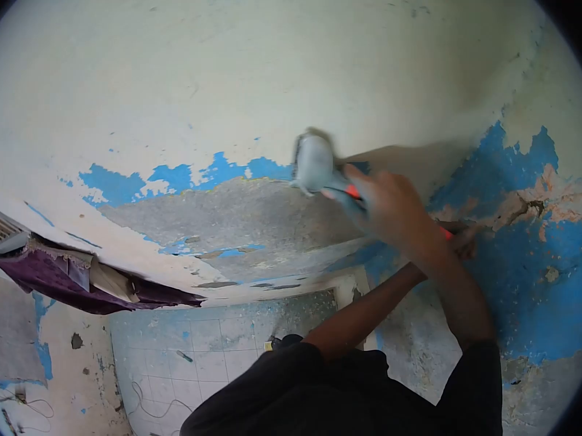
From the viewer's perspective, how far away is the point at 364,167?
29.1cm

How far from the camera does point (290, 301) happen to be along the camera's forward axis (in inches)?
74.57

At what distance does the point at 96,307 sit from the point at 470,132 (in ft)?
5.162

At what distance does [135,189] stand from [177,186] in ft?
0.201

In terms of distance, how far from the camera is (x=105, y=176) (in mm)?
200

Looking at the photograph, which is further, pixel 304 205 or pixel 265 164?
pixel 304 205

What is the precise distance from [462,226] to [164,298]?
3.721 feet

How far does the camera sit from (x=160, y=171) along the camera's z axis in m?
0.226

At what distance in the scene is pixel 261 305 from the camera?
1.868 meters

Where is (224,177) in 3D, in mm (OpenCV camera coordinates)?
(-81, -50, 264)

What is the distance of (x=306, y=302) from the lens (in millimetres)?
1855

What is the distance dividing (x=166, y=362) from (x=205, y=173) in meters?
2.247

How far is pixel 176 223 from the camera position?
34.7cm

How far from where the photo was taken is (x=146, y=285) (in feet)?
2.376

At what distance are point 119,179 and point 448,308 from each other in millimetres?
490

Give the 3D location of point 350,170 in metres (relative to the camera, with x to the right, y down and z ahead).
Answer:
(0.070, -0.056, 0.255)

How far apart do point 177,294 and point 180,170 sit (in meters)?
0.928

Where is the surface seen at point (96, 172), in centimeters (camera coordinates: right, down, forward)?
(-23.1, -5.8, 18.8)

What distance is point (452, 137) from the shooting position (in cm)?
25.1
